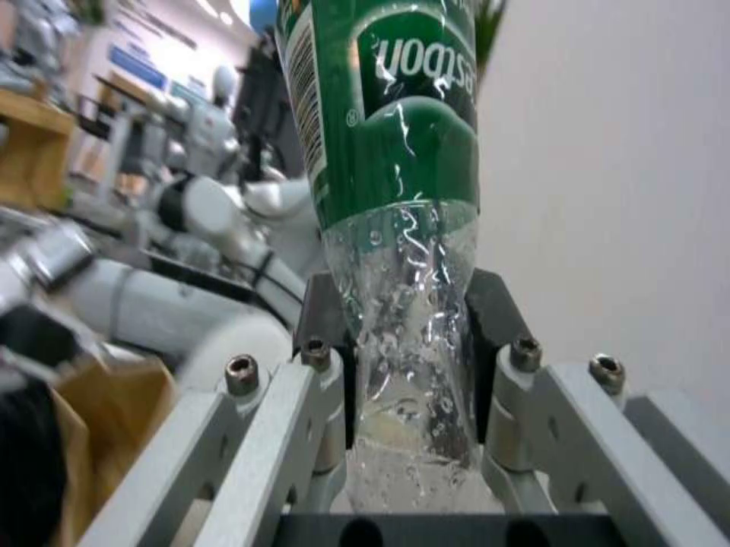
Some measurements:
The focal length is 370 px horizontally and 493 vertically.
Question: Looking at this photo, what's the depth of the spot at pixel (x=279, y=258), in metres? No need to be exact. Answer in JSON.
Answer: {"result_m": 0.88}

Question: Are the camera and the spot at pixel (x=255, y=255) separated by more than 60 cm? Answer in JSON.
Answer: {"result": true}

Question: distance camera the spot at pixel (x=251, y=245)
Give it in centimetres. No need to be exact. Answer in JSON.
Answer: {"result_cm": 78}

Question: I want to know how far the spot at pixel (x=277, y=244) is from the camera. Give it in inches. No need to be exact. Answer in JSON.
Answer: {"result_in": 34}

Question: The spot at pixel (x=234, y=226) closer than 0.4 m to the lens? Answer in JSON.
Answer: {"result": false}

